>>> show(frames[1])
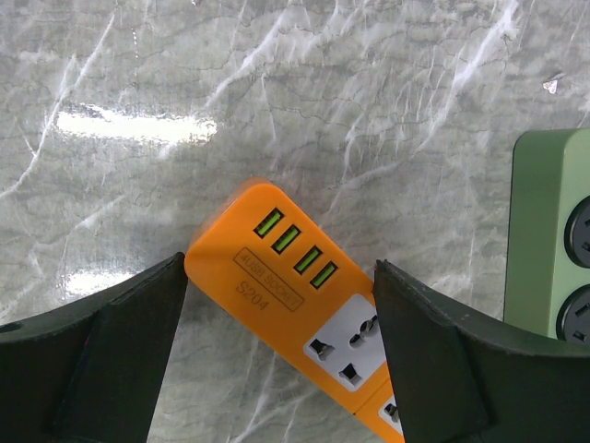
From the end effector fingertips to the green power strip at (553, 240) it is 13cm.
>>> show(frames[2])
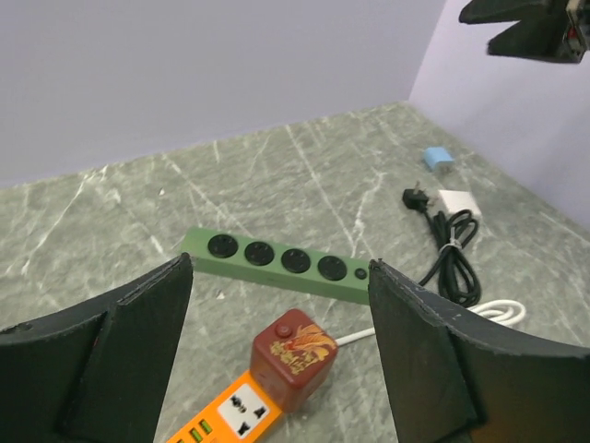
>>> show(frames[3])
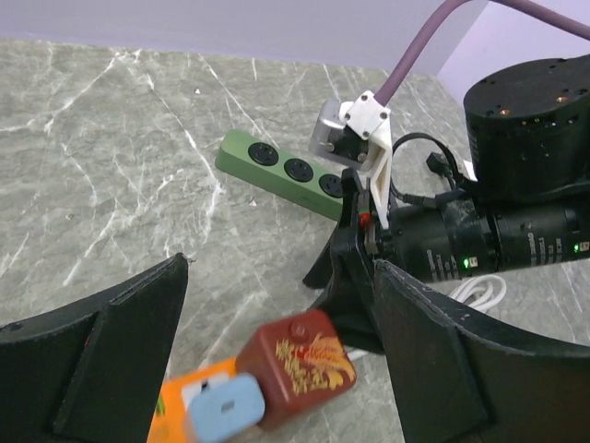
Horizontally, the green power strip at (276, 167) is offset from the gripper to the left.
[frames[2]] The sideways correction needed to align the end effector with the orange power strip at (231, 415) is 5cm to the left.
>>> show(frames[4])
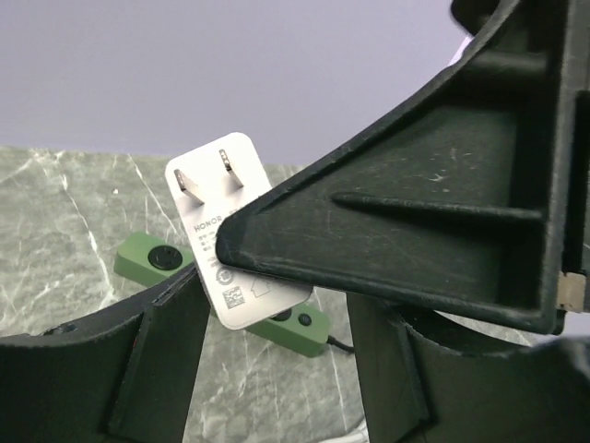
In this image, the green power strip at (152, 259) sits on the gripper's left.
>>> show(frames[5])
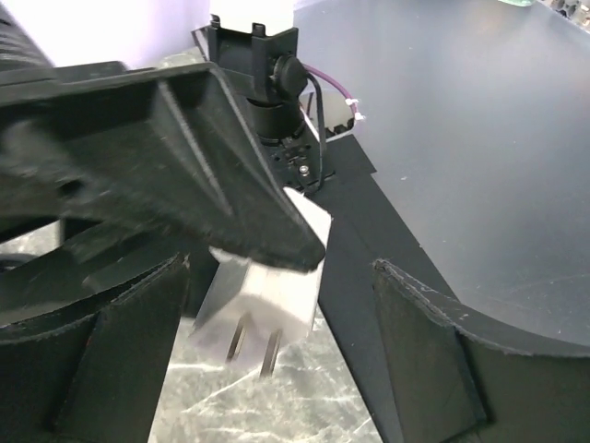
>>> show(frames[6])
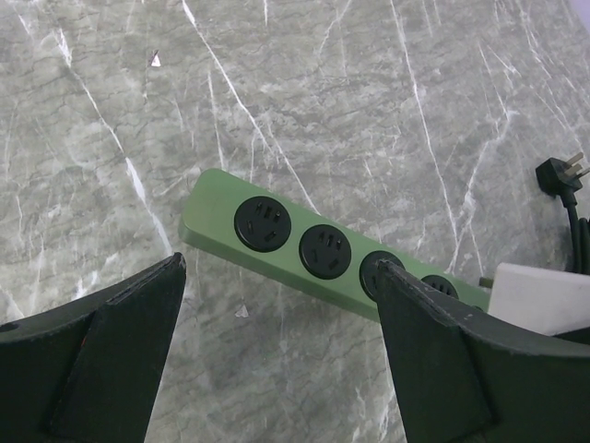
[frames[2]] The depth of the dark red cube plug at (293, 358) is 29cm.
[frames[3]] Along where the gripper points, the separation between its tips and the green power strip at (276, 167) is 23cm.
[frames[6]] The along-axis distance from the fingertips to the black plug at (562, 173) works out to 19cm.
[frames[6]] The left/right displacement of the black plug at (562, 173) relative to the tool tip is 27cm to the right.
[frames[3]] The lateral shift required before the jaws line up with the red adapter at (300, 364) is 1cm to the right.
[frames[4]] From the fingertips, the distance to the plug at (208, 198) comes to 5cm.
